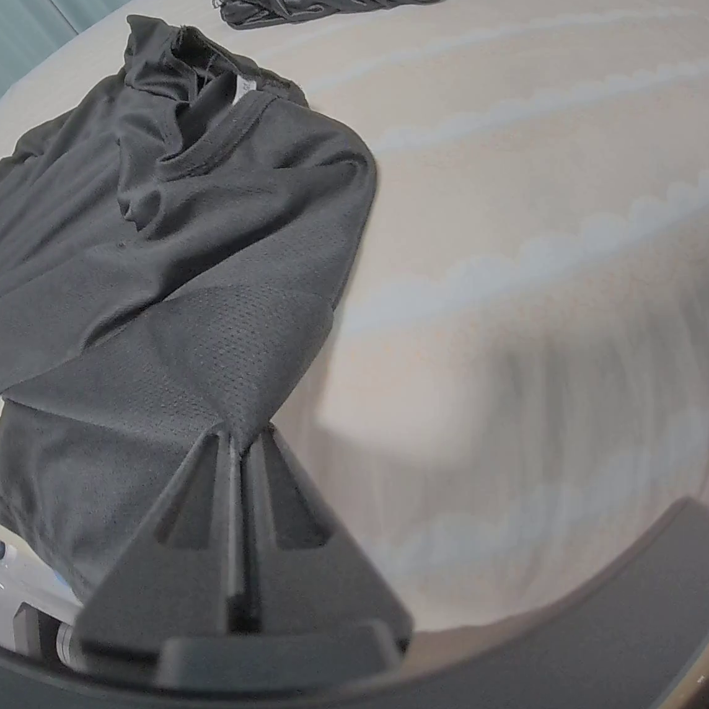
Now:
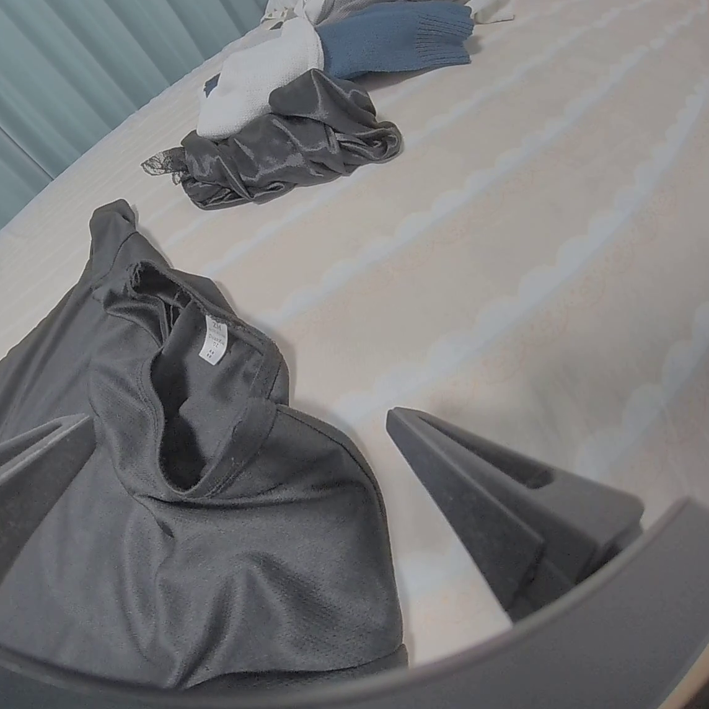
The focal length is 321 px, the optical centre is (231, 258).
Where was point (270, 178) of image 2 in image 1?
[312, 0]
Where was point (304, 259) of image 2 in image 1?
[332, 56]
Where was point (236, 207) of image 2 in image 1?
[271, 27]
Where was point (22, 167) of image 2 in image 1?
[50, 22]
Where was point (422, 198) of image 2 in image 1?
[454, 29]
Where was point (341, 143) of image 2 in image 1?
out of view
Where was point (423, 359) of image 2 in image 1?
[434, 124]
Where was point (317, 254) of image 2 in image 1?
[345, 53]
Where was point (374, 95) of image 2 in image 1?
out of view
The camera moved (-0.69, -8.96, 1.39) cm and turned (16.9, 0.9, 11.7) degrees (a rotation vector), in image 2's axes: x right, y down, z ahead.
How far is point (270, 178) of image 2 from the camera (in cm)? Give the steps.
Match in image 1: (312, 0)
Lens distortion: too large to triangulate
Depth by eye ≈ 27.3 cm
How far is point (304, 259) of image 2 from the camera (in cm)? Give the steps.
Match in image 1: (332, 56)
Lens distortion: too large to triangulate
Depth by eye ≈ 21.8 cm
